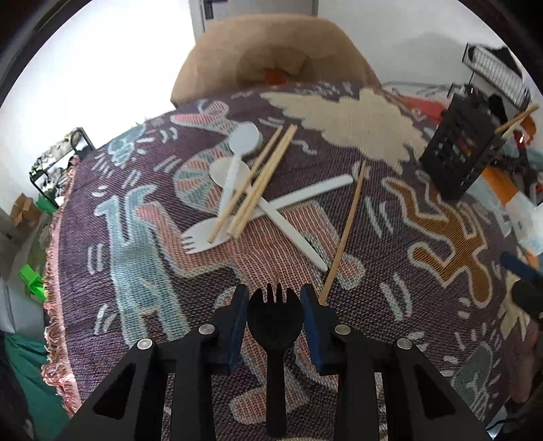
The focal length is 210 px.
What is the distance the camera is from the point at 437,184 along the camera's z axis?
0.688 feet

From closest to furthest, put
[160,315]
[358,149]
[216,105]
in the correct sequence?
[160,315] → [358,149] → [216,105]

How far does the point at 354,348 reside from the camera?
0.216 ft

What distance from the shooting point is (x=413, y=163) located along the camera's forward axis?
0.761 feet

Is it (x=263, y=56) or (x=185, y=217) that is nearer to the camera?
(x=185, y=217)

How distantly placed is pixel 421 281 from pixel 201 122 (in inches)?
13.63

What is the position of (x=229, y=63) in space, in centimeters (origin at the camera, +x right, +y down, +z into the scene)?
(-11.6, -46.1, 40.8)

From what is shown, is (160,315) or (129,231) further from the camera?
(129,231)

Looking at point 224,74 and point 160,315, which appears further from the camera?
point 224,74

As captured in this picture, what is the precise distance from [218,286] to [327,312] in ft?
0.318

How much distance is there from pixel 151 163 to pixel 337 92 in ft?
1.154

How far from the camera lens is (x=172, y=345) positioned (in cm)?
7.1

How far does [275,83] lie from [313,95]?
24.3 cm

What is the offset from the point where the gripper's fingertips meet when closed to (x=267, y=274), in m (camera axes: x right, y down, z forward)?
(-0.004, -0.005, 0.032)

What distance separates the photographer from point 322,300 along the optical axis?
0.497ft

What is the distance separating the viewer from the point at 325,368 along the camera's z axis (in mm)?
65

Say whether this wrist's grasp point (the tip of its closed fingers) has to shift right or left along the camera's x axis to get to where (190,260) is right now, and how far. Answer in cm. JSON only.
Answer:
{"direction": "left", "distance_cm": 7.0}

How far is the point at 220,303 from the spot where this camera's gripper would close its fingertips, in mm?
50

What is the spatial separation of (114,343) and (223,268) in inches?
5.11

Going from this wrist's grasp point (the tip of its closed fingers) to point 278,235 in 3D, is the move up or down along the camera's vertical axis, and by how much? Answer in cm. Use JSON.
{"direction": "up", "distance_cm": 3.5}

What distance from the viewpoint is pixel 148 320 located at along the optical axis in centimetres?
14.3

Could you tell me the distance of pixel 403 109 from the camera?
1.027 feet

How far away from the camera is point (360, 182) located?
0.207 meters

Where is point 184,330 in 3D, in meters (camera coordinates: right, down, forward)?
(-0.069, 0.073, 0.141)

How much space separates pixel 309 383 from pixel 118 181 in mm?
313

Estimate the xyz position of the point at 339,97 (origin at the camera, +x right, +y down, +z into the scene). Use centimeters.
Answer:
(12.2, -25.5, 31.1)

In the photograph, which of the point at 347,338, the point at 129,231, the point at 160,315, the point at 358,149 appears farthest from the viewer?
the point at 358,149
